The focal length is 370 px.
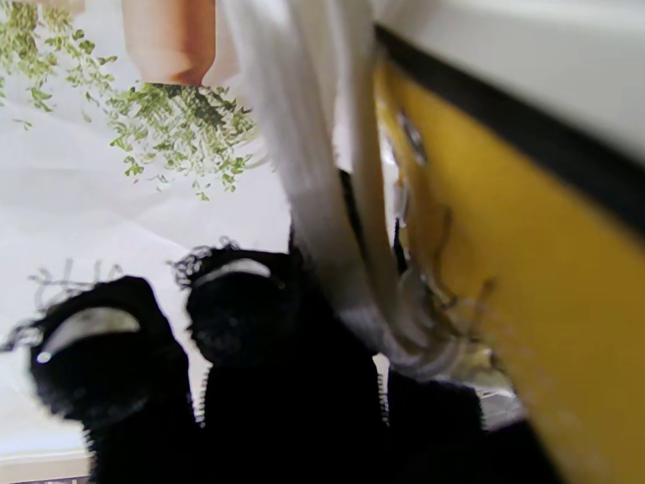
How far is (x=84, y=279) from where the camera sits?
36.1 cm

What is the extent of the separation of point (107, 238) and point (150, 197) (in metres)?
0.061

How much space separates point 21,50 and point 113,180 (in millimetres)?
128

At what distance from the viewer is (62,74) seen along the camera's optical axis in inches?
12.19

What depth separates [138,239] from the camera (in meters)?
0.372

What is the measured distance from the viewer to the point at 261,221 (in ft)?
1.394

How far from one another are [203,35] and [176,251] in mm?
216

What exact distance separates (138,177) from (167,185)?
0.029 metres

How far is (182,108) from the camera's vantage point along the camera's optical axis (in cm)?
35.4

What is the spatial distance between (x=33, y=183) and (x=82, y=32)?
0.468 ft

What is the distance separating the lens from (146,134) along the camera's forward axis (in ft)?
1.142

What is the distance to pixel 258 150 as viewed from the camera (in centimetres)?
40.1

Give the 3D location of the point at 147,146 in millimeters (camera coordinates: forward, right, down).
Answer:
(352, -173, -95)

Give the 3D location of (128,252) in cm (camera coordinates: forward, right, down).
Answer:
(37.2, -20.5, 1.1)

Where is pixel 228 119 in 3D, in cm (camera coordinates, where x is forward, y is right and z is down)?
(37.5, -9.8, -12.6)

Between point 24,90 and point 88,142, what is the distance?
6.4 centimetres

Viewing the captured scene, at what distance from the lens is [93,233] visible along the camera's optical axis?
0.352 meters

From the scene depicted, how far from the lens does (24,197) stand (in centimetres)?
32.1
